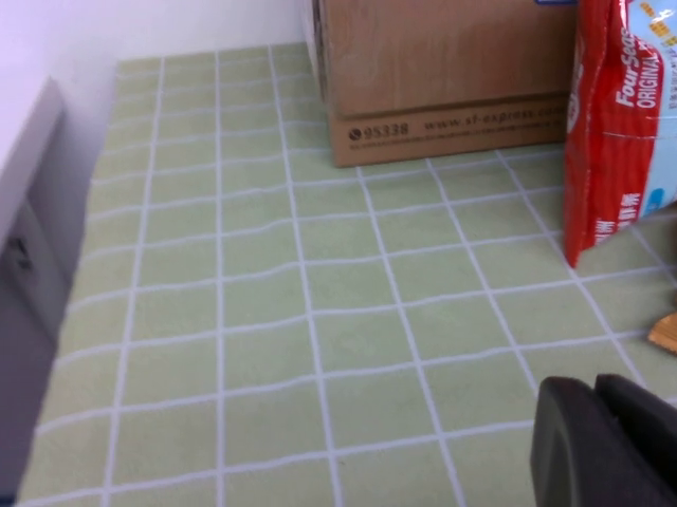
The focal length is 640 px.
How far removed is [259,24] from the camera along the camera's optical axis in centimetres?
57.1

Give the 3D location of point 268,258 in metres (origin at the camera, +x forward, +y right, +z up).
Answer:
(0.371, -0.039, 0.002)

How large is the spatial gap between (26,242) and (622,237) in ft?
1.611

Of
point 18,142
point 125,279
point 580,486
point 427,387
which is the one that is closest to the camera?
point 580,486

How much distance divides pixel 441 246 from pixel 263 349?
0.121 meters

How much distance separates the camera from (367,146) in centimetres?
41.9

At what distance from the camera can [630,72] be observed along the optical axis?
29.5 cm

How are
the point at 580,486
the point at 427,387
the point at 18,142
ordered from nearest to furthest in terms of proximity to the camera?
the point at 580,486 < the point at 427,387 < the point at 18,142

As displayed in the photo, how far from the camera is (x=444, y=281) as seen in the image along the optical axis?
35.0 cm

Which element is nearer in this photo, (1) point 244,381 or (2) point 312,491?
(2) point 312,491

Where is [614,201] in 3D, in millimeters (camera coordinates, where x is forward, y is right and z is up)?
(332, 144, 31)

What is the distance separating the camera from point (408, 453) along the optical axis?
0.275 meters

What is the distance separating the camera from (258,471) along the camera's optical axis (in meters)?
0.273

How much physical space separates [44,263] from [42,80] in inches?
6.67

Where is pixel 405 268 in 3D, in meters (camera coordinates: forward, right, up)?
(0.359, 0.040, -0.004)

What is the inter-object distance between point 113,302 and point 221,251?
0.218ft

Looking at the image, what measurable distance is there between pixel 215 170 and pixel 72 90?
0.723 feet

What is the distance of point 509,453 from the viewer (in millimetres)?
272

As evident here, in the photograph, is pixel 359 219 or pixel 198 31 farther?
pixel 198 31

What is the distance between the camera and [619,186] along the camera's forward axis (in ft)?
1.069

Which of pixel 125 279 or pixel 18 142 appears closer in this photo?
pixel 125 279

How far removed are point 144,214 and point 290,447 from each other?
197 millimetres

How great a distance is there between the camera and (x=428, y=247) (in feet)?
1.216
